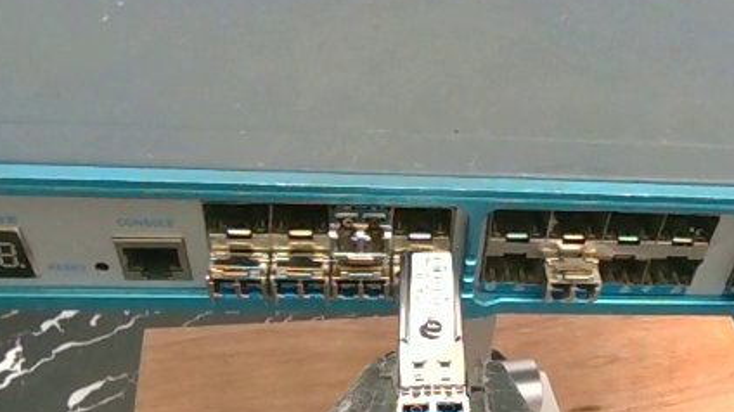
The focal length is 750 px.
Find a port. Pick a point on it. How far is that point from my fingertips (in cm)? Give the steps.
Where the fingertips would meet: at (434, 377), depth ≈ 14.9 cm
Port: at (153, 255), depth ≈ 17.8 cm
Forward = object depth - fingertip depth = 17.8 - 14.9 = 2.9 cm
Right of the fingertips ≈ -6.8 cm
Down from the fingertips ≈ -2.5 cm
Distance = √(forward² + right² + down²) = √(2.9² + (-6.8)² + (-2.5)²) = 7.8 cm
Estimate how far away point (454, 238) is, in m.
0.182
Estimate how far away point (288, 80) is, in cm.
19.3
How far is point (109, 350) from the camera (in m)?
0.506
